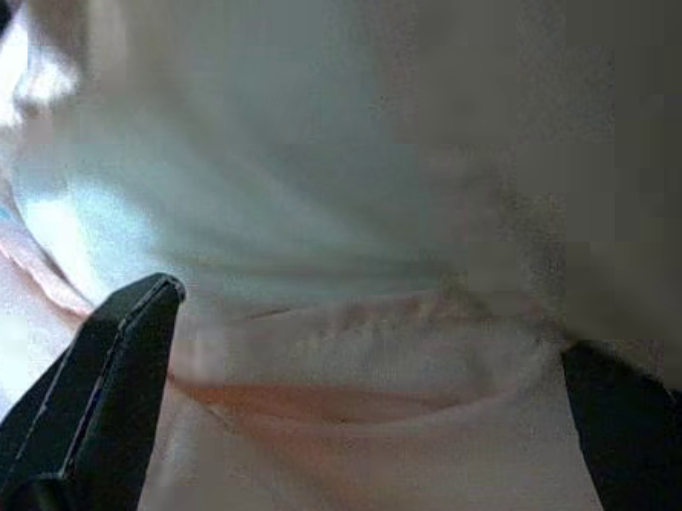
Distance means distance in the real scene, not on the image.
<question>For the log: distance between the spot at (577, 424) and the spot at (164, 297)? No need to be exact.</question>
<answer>7 centimetres.</answer>
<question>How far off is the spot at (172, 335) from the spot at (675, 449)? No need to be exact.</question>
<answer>7 centimetres.</answer>
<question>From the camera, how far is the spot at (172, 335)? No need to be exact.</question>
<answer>10 centimetres.</answer>
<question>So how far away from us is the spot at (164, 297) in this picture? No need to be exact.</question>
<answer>9 centimetres.</answer>
